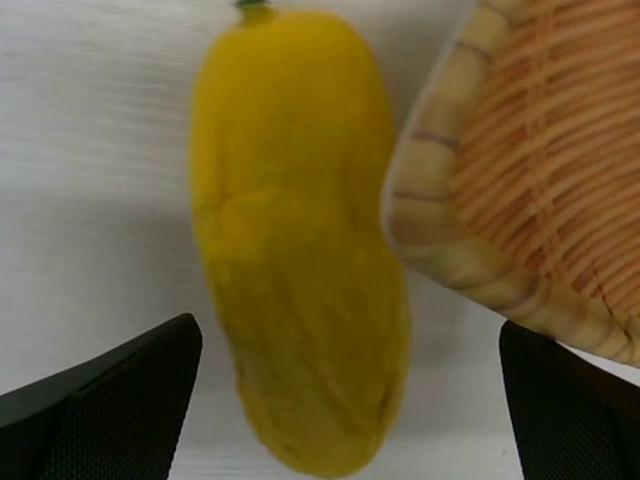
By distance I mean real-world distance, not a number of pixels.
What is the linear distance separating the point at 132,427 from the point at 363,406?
0.05m

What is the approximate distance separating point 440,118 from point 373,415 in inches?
3.08

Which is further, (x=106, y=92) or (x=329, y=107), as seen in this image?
(x=106, y=92)

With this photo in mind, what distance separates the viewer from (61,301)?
0.524 feet

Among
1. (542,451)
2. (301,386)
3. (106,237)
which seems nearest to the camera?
(542,451)

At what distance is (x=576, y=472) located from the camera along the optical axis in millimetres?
78

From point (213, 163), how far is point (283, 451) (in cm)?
7.6

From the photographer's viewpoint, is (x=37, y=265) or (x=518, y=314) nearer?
(x=518, y=314)

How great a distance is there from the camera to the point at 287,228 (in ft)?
0.36

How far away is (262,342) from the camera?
0.12 m

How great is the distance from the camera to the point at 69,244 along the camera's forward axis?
0.500ft

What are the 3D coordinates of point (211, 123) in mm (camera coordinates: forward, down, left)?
(109, -22, 20)

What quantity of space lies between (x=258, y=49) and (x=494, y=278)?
6.1 cm

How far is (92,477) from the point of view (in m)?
0.09

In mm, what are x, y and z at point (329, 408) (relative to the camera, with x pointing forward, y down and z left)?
(129, 40, -2)

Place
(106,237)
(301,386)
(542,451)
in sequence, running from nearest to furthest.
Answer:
(542,451) < (301,386) < (106,237)

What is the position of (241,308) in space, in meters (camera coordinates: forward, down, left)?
(0.120, 0.015, 0.017)

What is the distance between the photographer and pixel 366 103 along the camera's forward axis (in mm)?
110

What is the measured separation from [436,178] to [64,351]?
13.1 centimetres

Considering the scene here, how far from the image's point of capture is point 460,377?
0.18m

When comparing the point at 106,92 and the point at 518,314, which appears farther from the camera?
the point at 106,92

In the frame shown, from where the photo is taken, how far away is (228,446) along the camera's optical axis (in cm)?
18.9

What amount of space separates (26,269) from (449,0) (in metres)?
0.13
